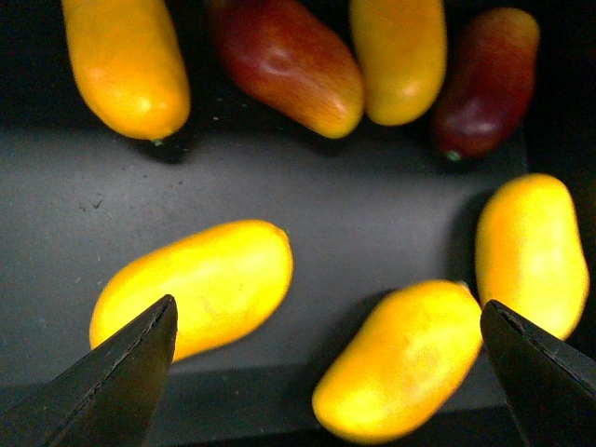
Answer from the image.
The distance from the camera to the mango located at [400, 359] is 0.203 metres.
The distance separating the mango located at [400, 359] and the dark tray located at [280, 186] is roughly 0.132 metres.
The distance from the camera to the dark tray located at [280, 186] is 0.255 metres.
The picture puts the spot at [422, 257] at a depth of 0.269 metres.
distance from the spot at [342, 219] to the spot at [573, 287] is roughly 0.151 metres
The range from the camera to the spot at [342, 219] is 0.261 metres.
